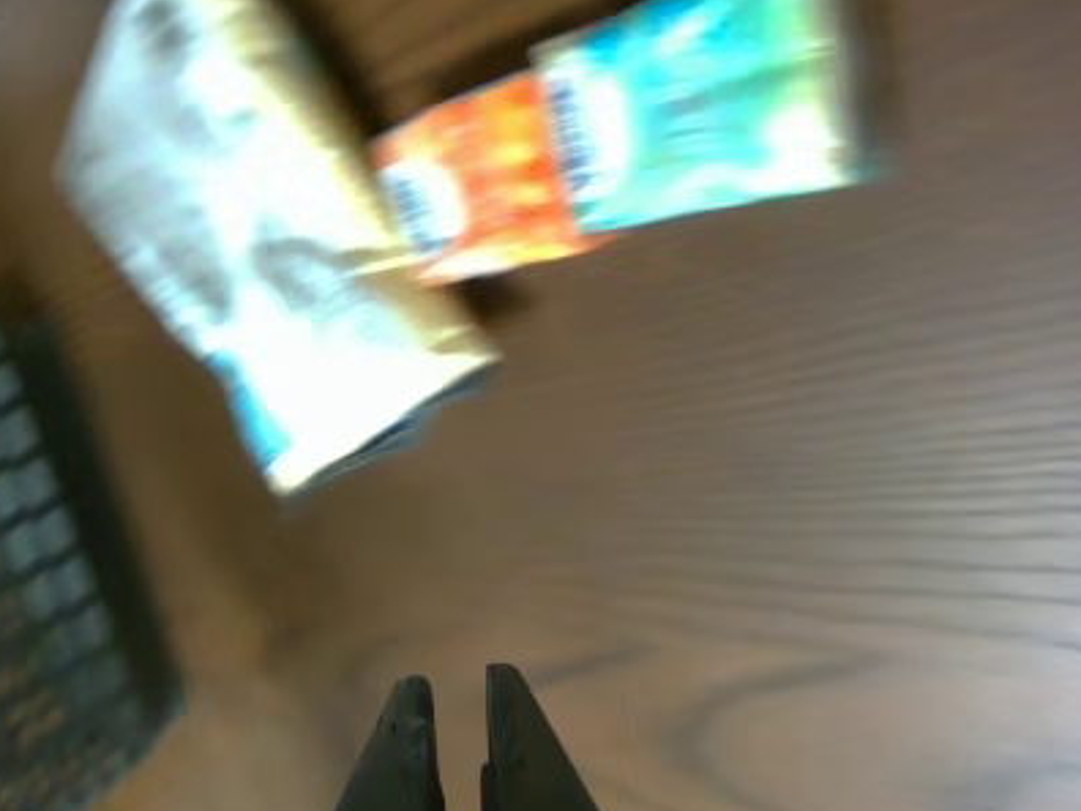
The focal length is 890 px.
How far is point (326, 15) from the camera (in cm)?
33.2
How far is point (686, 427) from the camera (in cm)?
27.7
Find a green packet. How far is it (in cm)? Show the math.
Position in the image: (700, 83)
Edge pixels: (551, 119), (844, 63)
Span in the image = sqrt((844 - 551)^2 + (119 - 63)^2) = 298 px
Actual span ≈ 7.2 cm
Depth = focal length * actual span / span in the image = 890 * 7.2 / 298 = 21.5 cm
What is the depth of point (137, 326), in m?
0.533
